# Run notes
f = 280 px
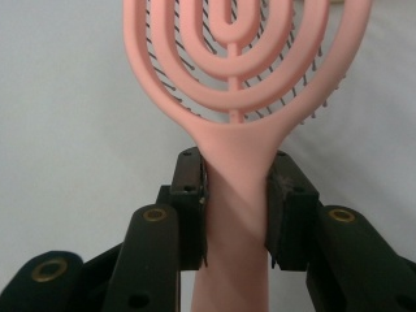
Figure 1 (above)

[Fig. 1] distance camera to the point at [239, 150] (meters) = 0.07
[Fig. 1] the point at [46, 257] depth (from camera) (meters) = 0.06
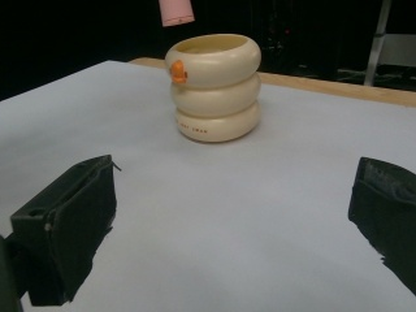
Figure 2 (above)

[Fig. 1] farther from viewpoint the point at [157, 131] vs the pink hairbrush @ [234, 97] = point at [157, 131]
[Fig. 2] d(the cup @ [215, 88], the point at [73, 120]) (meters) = 0.24
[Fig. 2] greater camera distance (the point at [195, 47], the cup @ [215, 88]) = point at [195, 47]
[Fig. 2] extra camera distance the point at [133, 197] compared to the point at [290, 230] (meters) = 0.05
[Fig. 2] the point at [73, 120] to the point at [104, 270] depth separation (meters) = 0.21
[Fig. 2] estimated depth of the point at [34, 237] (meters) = 0.06
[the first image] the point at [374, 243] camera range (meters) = 0.06
